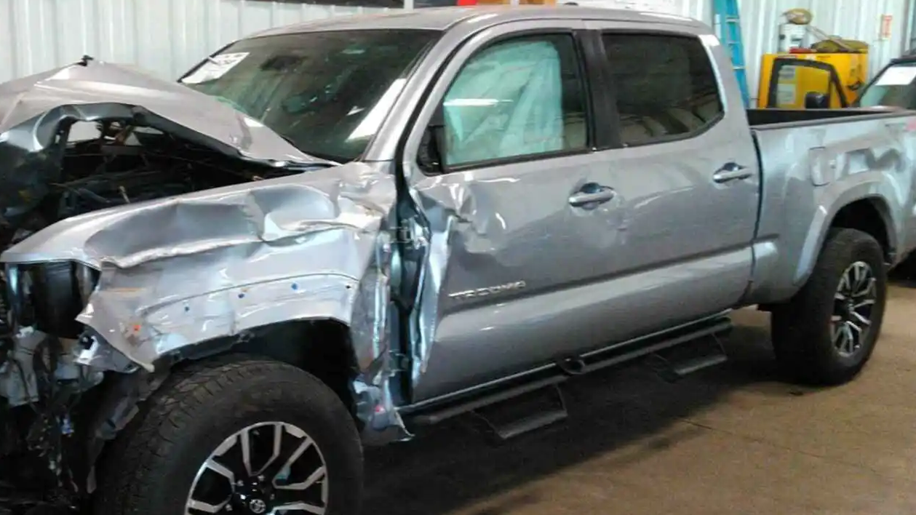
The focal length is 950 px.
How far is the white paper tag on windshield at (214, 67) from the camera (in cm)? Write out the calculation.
Opposite edges: (181, 82), (249, 54)
Real size ≈ 29.9 cm
Apparent size = √((249 − 181)² + (82 − 54)²) = 74 px
Distance = focal length × real size / apparent size = 950 × 29.9 / 74 = 383.9 cm
